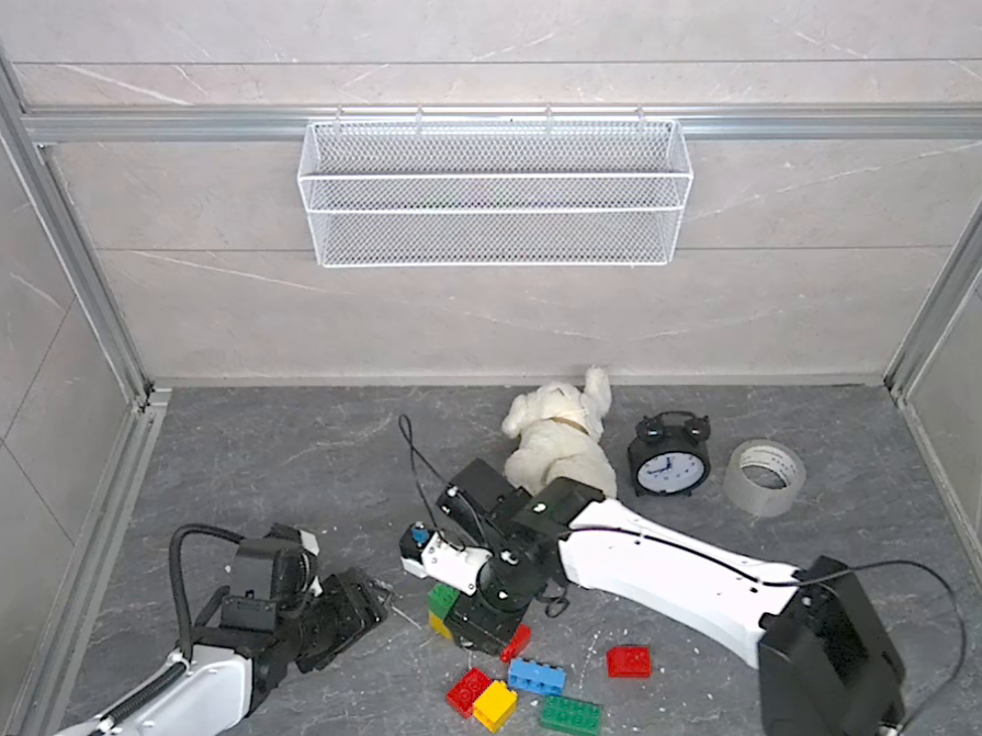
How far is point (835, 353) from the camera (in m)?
1.237
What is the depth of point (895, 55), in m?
0.892
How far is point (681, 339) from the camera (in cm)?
120.0
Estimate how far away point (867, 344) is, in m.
1.226
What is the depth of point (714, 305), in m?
1.160
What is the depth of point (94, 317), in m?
1.127
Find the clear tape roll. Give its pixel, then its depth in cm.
(777, 456), 110.9 cm
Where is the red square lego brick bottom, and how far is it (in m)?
(469, 688), 0.904 m
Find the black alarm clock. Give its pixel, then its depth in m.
(668, 454), 1.034 m
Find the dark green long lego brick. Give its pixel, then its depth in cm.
(590, 721), 88.1 cm
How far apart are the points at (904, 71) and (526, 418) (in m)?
0.602
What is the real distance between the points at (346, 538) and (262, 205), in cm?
44.3
